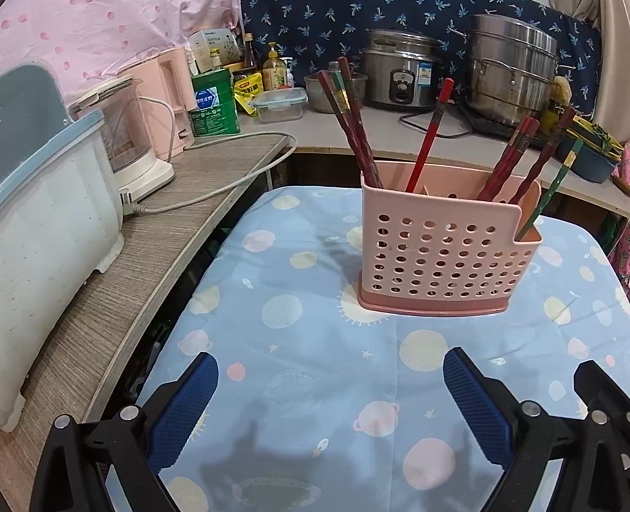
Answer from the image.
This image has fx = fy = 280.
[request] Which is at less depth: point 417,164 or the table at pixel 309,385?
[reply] Point 417,164
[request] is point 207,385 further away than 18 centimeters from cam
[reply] Nope
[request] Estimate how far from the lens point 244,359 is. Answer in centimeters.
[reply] 26.7 centimeters
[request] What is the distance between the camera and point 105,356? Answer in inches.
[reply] 8.0 inches
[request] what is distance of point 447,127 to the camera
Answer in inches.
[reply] 25.6 inches
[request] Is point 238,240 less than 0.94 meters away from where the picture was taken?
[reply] Yep
